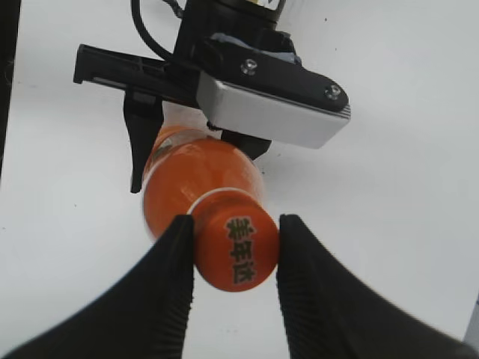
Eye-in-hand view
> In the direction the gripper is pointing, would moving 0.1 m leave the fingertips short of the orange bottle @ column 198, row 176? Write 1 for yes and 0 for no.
0
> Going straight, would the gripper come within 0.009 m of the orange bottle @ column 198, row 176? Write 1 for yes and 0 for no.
0
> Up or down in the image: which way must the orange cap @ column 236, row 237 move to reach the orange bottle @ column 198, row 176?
Up.
